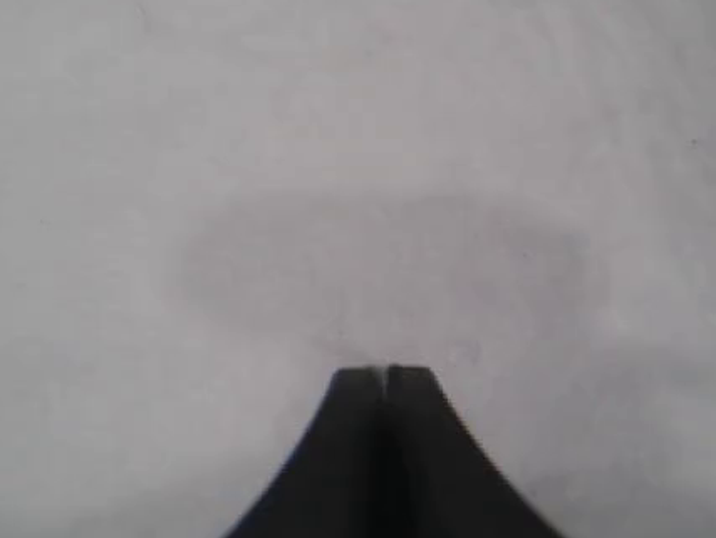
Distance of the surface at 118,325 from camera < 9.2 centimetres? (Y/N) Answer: N
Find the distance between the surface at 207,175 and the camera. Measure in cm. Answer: ~19.4 centimetres
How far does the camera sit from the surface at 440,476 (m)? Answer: ~0.087 metres
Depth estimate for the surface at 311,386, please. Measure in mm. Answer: ~175 millimetres
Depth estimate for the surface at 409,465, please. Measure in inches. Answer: ~3.6 inches
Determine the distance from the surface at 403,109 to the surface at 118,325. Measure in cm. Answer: ~8.2 centimetres
